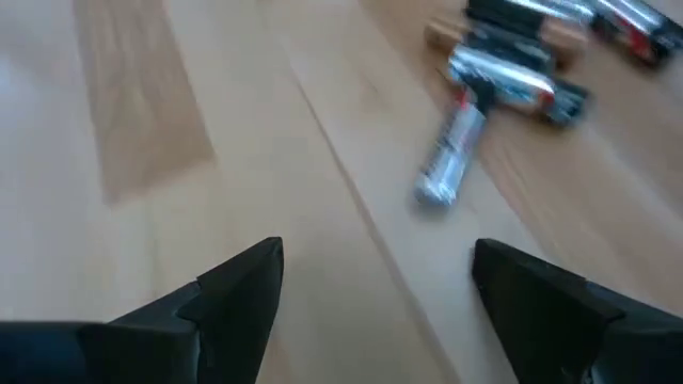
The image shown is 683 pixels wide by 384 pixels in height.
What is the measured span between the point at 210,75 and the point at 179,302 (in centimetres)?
11.6

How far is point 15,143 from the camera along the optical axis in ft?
0.484

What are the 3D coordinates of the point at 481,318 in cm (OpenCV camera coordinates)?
(4.0, 3.6, 10.1)

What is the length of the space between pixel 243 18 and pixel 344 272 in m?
0.131

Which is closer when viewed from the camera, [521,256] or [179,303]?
[179,303]

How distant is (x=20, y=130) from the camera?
0.493 feet

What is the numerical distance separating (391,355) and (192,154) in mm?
103

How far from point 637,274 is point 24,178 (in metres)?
0.223

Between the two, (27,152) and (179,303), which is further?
(27,152)

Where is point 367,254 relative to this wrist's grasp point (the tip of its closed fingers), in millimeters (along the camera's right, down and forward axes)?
(-4, 0, 3)

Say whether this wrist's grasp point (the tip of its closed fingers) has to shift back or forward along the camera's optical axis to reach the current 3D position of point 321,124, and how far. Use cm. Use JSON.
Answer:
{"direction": "forward", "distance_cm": 2.5}

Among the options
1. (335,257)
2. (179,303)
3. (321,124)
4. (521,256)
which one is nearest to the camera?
(179,303)

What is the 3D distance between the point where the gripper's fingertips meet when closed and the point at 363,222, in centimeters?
1.3

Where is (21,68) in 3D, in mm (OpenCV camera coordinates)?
(-158, -62, 166)

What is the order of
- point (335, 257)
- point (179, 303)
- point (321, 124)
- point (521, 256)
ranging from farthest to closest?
1. point (321, 124)
2. point (335, 257)
3. point (521, 256)
4. point (179, 303)

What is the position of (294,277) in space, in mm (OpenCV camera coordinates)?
(-17, 26, 111)

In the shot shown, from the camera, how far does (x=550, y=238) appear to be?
0.108m

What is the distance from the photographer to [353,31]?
0.500 feet

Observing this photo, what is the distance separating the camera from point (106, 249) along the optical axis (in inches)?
4.83

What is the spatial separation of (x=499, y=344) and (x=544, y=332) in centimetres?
2.6

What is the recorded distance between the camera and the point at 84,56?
0.165 m

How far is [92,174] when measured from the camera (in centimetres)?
13.7

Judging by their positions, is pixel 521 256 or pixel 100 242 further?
pixel 100 242

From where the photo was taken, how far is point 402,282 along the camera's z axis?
107 mm

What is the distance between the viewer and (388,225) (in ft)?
0.378

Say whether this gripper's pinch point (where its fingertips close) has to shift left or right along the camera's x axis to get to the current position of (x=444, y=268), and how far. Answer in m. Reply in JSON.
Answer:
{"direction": "right", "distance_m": 0.020}

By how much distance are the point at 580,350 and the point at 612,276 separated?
5.1cm
